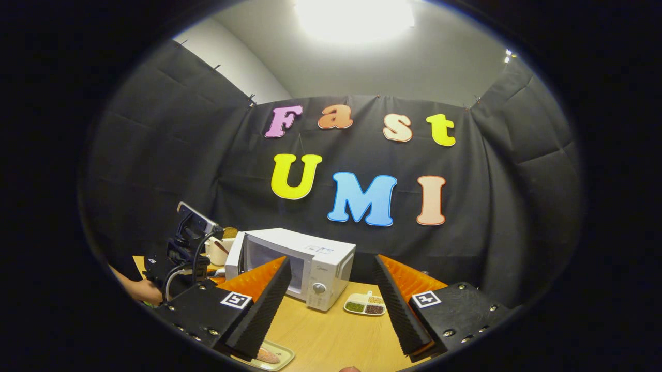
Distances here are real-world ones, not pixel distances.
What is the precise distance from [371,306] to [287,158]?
1.010 m

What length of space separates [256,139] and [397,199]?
3.627ft

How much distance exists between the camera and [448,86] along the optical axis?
1.412m

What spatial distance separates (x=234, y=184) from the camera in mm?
1104

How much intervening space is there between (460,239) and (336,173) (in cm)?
79.4

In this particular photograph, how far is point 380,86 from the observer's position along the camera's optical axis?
6.396 feet

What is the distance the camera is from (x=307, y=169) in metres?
0.965

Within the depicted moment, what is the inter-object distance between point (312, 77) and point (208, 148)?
2.046m

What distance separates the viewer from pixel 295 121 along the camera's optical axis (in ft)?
3.552

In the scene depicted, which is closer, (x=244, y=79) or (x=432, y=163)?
(x=432, y=163)

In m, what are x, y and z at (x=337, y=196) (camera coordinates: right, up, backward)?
(0.028, -0.039, -0.883)

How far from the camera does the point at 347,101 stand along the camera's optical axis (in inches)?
39.61

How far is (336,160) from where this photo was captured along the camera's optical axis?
926 mm

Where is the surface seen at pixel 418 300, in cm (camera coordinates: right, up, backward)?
(4.8, -7.0, -6.3)

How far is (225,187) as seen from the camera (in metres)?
1.129

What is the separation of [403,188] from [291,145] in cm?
75.0

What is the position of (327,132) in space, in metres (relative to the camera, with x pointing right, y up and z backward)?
(-0.029, 0.412, -0.984)

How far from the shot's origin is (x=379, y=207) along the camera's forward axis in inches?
31.79

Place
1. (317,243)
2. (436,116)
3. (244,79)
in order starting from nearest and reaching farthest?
(317,243), (436,116), (244,79)

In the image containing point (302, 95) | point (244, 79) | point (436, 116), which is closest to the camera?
point (436, 116)

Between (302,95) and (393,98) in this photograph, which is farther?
(302,95)

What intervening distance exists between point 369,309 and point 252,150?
4.311 ft

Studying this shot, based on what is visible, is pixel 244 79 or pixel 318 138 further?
pixel 244 79
